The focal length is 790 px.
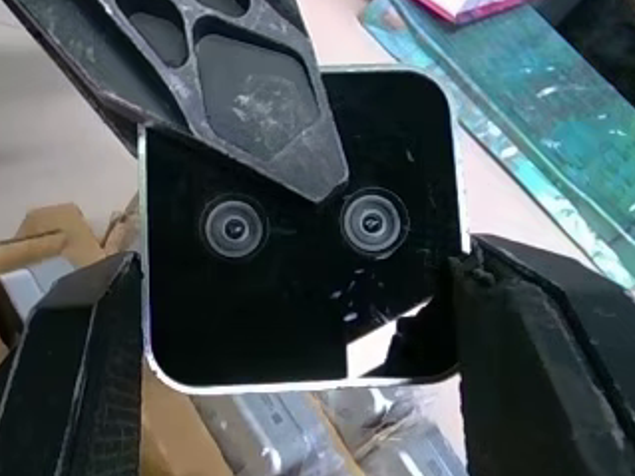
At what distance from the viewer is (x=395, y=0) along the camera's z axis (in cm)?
49.0

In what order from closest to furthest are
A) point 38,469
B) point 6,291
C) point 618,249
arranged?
point 38,469
point 6,291
point 618,249

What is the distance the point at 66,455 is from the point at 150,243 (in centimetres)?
4.0

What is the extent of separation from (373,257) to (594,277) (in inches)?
1.11

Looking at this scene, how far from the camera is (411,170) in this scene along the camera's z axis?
0.353ft

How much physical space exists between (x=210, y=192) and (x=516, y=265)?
0.125 ft

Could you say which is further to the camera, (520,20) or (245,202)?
(520,20)

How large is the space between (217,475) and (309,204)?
14.4 cm

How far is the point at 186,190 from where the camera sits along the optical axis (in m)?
0.100

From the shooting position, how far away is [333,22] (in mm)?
486

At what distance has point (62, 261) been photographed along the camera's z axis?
21.5cm

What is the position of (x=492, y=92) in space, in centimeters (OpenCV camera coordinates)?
(10.5, -8.9, 49.3)

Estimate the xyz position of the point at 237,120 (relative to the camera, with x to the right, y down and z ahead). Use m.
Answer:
(-0.010, -0.014, 0.096)

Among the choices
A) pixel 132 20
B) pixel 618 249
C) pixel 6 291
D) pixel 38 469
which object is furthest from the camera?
pixel 618 249

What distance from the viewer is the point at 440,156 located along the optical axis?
10.9cm

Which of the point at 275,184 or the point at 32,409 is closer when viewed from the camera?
the point at 32,409

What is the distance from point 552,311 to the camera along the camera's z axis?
0.270ft

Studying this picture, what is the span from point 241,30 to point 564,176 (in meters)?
0.416

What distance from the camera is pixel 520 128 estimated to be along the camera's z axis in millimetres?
485

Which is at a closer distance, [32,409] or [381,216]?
[32,409]

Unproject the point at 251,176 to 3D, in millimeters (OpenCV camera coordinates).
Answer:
(-8, -8, 99)

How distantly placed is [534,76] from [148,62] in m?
0.483

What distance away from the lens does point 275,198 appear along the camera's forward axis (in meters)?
0.102
